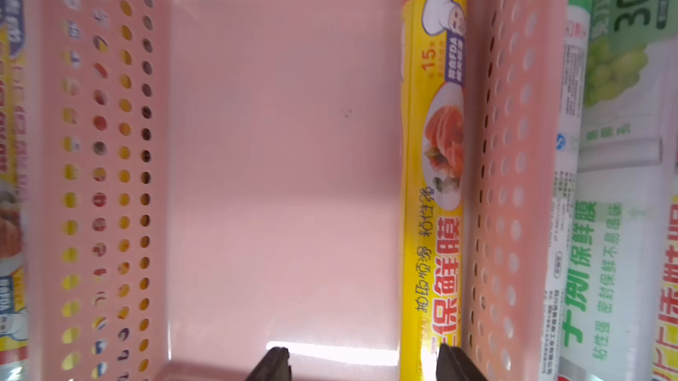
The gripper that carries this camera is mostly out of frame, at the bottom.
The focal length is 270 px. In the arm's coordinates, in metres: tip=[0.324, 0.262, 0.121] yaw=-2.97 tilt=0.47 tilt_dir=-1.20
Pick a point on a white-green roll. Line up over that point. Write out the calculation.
White-green roll: pixel (598, 225)
Where the gripper would land: (377, 283)
Error right in the picture: about 0.126 m
Error up in the picture: about 0.045 m
Picture right, in the arm's axes = (cos(yaw), sin(yaw)) = (cos(-2.97), sin(-2.97)) = (-0.985, -0.171)
Picture up, in the arm's axes = (-sin(yaw), cos(yaw)) = (0.171, -0.985)
Move = error right * picture right + error up * picture up = 0.126 * (-0.985, -0.171) + 0.045 * (0.171, -0.985) = (-0.116, -0.066) m
Goal = tip + move = (0.324, 0.262) + (-0.116, -0.066) = (0.208, 0.196) m
Length of the move = sqrt((-0.116)^2 + (-0.066)^2) = 0.133 m
Lined up to begin with (within 0.02 m)? 0.133 >= 0.02, so no
